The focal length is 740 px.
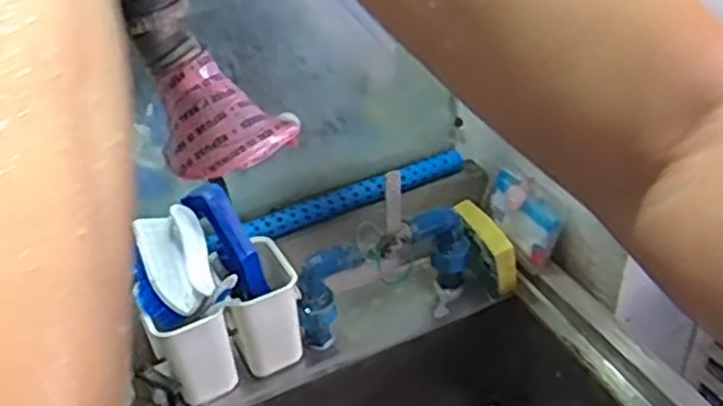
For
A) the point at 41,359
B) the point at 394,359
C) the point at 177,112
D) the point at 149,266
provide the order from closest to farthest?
the point at 41,359 < the point at 177,112 < the point at 149,266 < the point at 394,359

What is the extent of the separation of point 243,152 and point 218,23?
0.352 meters

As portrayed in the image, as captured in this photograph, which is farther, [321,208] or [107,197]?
[321,208]

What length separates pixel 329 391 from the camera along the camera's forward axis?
1075mm

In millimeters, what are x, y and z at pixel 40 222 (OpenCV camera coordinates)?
(-89, 6, 207)

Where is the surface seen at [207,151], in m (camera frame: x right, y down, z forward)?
(-0.075, -0.025, 0.364)

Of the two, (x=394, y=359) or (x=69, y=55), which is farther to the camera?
(x=394, y=359)

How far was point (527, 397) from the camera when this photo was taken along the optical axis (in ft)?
2.828

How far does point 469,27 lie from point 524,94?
0.029m

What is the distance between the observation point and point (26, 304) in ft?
0.644

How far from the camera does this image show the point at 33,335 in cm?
19.5

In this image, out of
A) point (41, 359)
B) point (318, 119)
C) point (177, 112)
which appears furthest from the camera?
point (318, 119)

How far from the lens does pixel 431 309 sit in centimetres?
83.2

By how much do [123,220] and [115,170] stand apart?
0.017 m

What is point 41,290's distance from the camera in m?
0.201

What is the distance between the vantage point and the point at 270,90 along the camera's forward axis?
2.471ft

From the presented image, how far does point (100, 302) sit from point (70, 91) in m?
0.065

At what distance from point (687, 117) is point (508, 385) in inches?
26.84

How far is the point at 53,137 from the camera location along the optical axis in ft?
0.718

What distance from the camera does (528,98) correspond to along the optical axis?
0.253 m

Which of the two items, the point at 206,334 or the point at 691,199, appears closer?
the point at 691,199

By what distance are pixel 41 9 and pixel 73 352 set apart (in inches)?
4.14

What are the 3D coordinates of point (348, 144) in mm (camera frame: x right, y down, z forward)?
(-15, -67, 848)
